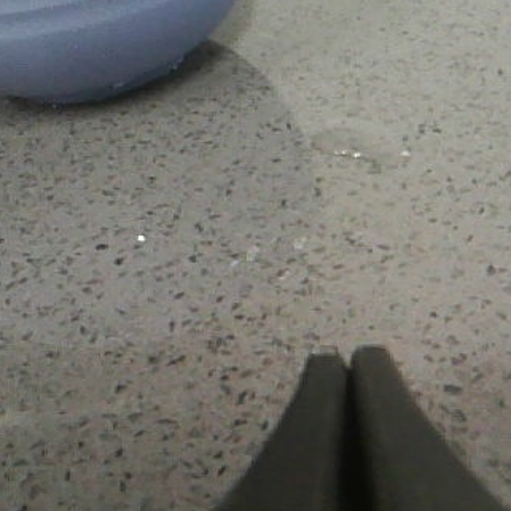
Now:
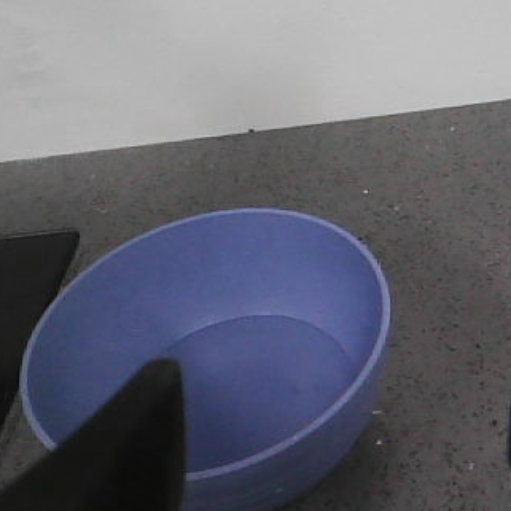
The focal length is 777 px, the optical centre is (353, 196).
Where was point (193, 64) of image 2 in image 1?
out of view
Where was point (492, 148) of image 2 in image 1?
out of view
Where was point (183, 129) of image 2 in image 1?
out of view
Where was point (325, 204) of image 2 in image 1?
out of view
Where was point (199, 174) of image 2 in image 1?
out of view
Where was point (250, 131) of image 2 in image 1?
out of view
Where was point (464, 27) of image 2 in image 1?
out of view
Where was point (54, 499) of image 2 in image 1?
on the gripper
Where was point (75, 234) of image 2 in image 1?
out of view
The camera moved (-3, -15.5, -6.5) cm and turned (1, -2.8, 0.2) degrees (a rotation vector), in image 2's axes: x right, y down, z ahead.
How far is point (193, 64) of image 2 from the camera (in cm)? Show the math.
Match in image 1: out of view, so can't triangulate
Depth by eye ~ 55.0 cm
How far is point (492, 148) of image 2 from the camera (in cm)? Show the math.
Match in image 1: out of view, so can't triangulate
Depth by eye ~ 51.9 cm
